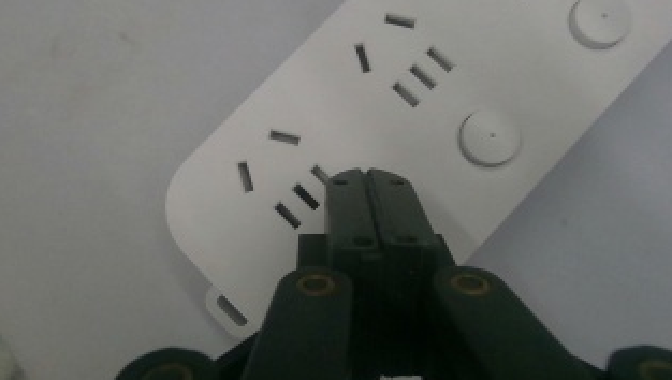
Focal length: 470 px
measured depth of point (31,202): 0.144 m
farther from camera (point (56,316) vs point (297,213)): Point (56,316)
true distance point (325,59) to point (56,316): 0.113 m
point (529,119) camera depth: 0.118 m
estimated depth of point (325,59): 0.118 m
